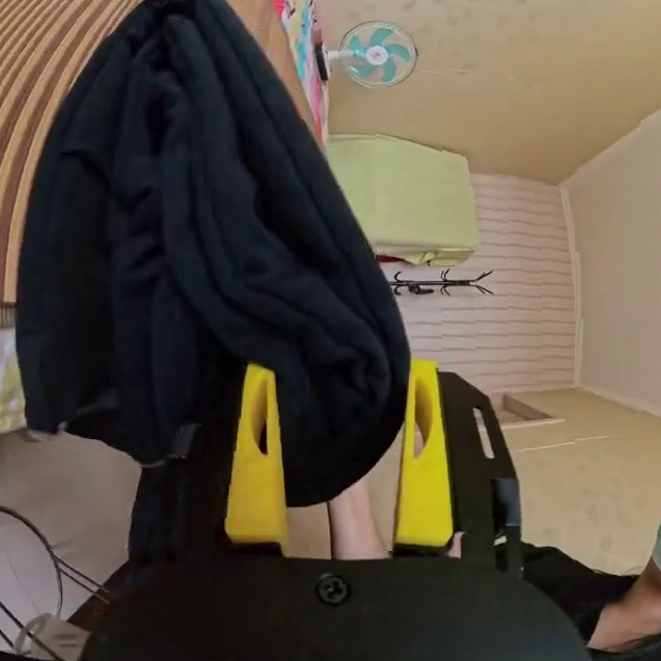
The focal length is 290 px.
### Identify whichever of point (x=421, y=310) and point (x=417, y=240) lies farther from the camera.
point (x=421, y=310)

### How long would a straight line from point (x=543, y=306) to point (x=421, y=310) be?
1.32 meters

### Camera distance of point (x=511, y=324)?
2.48 meters

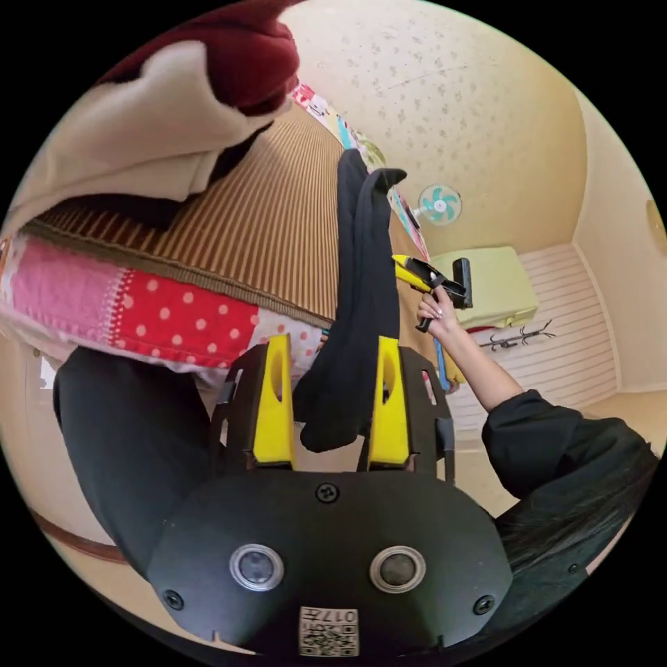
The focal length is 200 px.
### Identify whichever of point (x=422, y=202) and point (x=292, y=291) lies farther from the camera.
point (x=422, y=202)

### How long would a straight line from point (x=292, y=291) to point (x=273, y=321) be?
0.05 meters

### Camera distance of point (x=508, y=275)?
1.76 meters

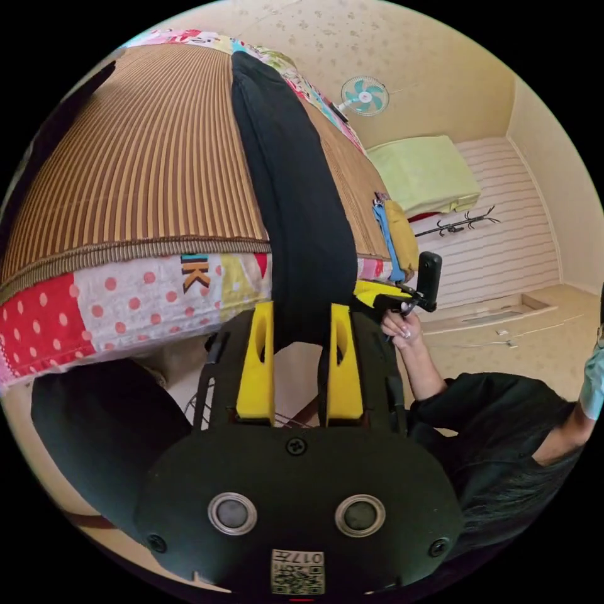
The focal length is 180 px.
### Identify whichever of point (x=259, y=238) and point (x=427, y=314) lies farther from the camera.
point (x=427, y=314)

### How long would a straight line from point (x=196, y=183) to point (x=259, y=238) be?
0.10 meters

### Camera distance of point (x=240, y=299)?
0.21 meters

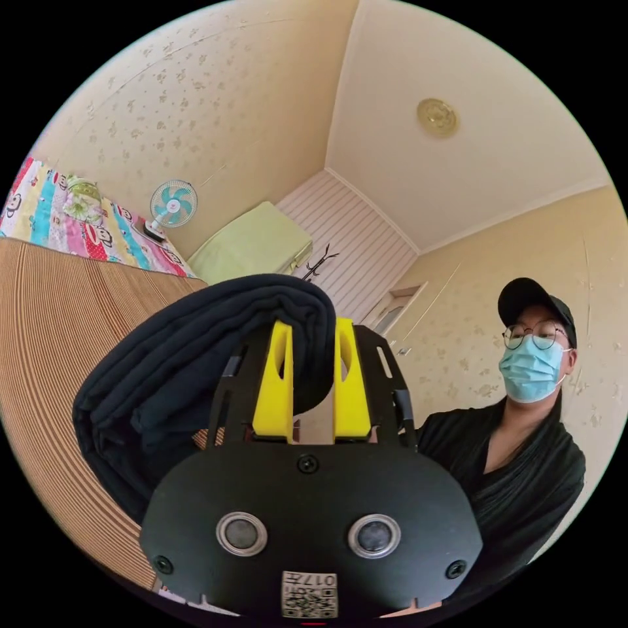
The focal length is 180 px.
### Identify whichever of point (x=201, y=237) and point (x=250, y=207) lies farther from the camera.
point (x=250, y=207)

### How long would a straight line from point (x=388, y=218) to point (x=340, y=187) be?
0.97 meters

### Camera distance of point (x=317, y=247)?
2.57 meters

